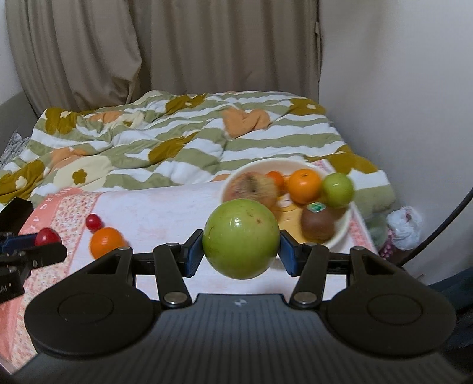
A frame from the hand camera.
[request] Moving the green fruit at [240, 240] and the orange at [304, 183] only sideways so that one eclipses the other as seen from the camera, which gets eclipsed, the orange at [304, 183] or the green fruit at [240, 240]?
(1) the green fruit (2) the orange
[reply] 2
[request] Which direction should the green fruit at [240, 240] be pushed, toward the camera or away from the camera, so it ends up the same distance from the lens as the orange at [304, 183]?
(1) toward the camera (2) away from the camera
[reply] 2
